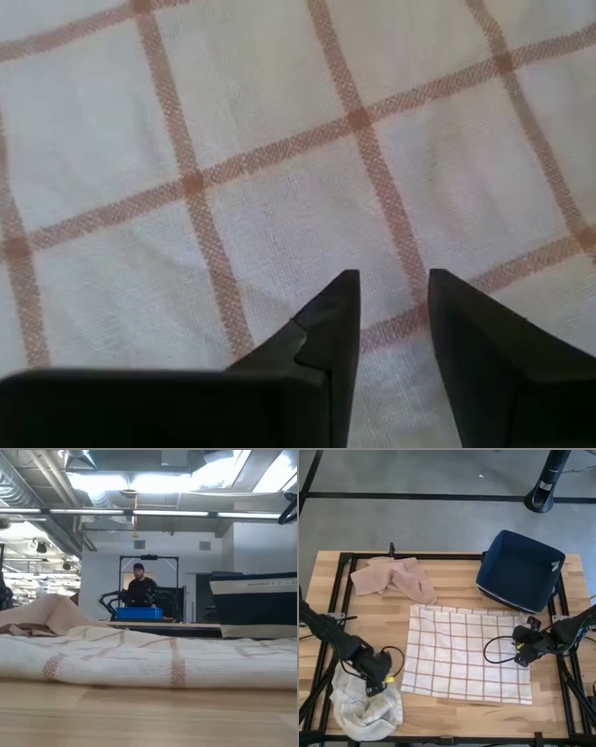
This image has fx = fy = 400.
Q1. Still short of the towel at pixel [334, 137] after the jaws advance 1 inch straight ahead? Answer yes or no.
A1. Yes.

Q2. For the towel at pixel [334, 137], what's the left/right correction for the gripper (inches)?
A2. 0.8 left

